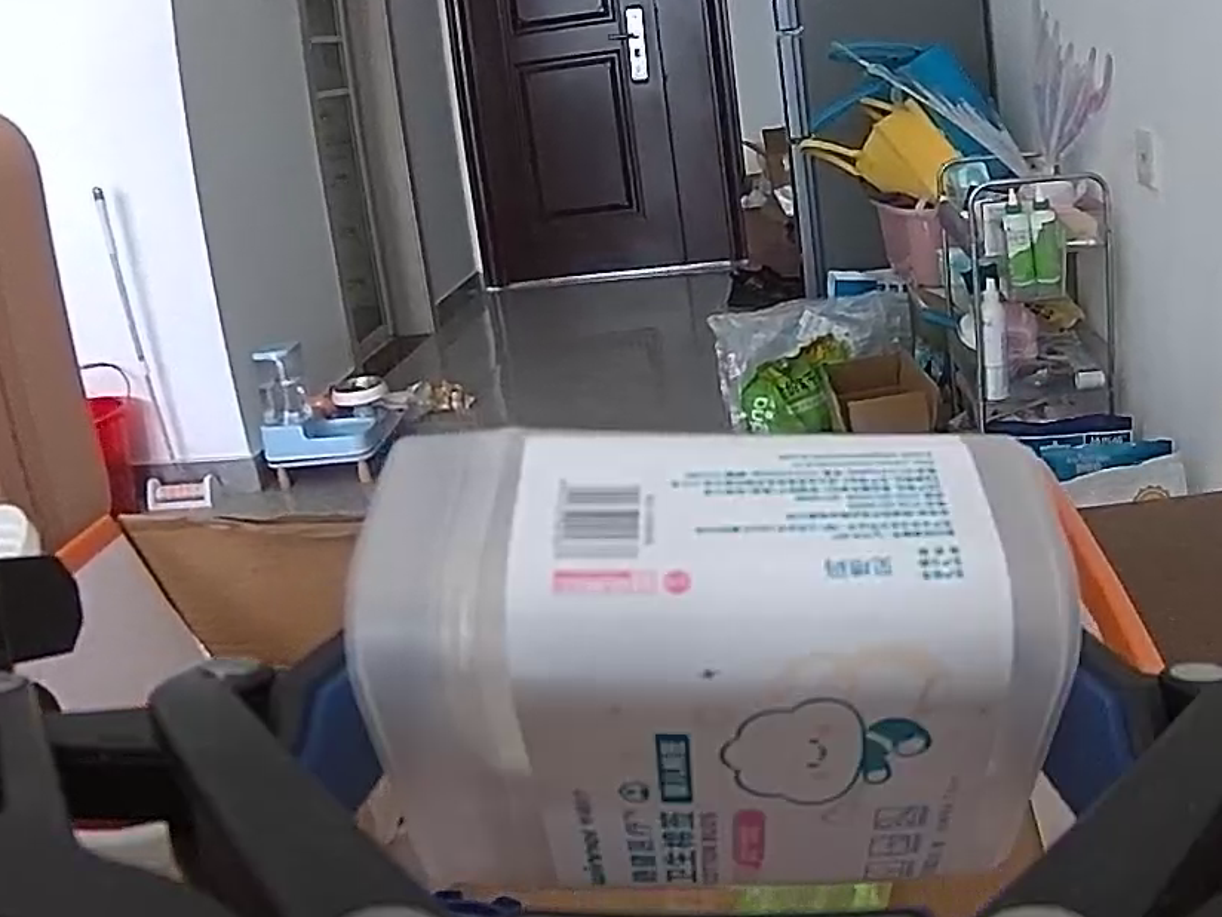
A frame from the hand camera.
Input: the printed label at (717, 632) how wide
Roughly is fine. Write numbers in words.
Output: five centimetres
